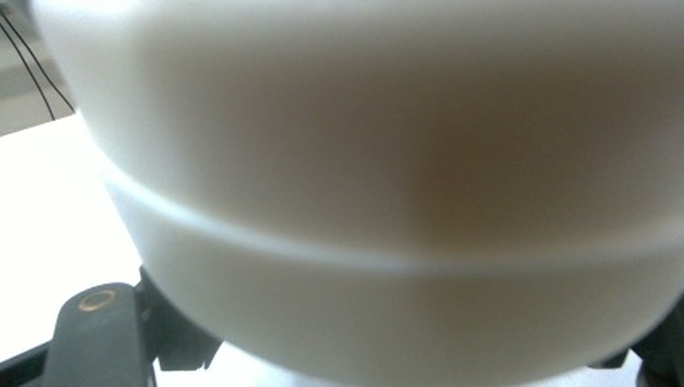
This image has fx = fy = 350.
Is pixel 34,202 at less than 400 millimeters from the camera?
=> Yep
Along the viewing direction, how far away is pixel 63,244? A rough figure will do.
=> The camera is 167 millimeters from pixel 63,244.
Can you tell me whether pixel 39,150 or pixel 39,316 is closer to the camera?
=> Pixel 39,316 is closer.
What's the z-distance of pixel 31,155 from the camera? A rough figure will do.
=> I'd estimate 262 millimeters.
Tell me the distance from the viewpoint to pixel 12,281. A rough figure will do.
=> About 152 millimeters from the camera.
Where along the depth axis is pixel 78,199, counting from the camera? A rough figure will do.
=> The camera is 191 millimeters from pixel 78,199.
